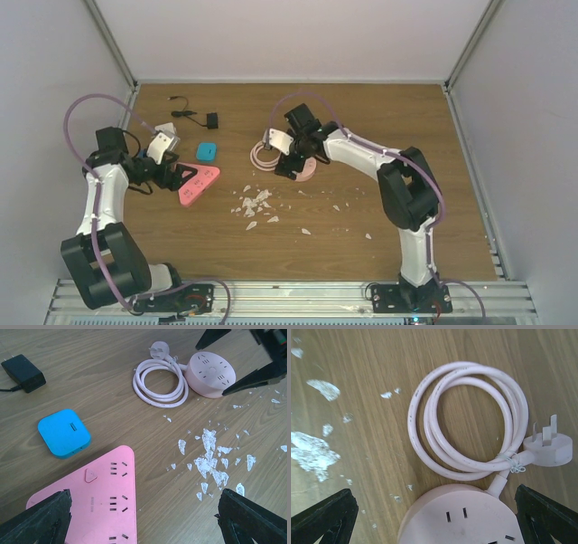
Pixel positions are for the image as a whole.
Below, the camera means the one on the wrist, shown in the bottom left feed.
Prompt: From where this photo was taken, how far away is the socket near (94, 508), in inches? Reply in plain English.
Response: Measured from the camera, the socket near (94, 508) is 7.6 inches away.

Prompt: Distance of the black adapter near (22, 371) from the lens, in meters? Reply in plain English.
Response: In camera coordinates, the black adapter near (22, 371) has a depth of 0.260 meters.

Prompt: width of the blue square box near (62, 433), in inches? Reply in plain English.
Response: For the blue square box near (62, 433), the width is 2.2 inches.

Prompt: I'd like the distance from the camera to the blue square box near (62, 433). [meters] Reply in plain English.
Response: From the lens, the blue square box near (62, 433) is about 0.244 meters away.

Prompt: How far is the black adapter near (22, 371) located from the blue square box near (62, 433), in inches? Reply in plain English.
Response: The real-world distance between the black adapter near (22, 371) and the blue square box near (62, 433) is approximately 4.6 inches.

